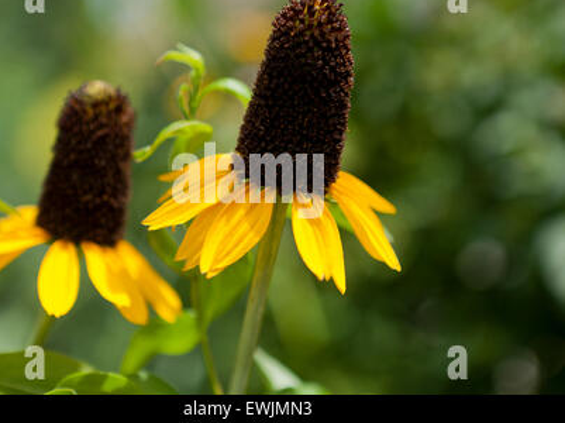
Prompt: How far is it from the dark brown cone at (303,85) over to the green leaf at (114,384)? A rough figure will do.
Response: Around 0.08 meters.

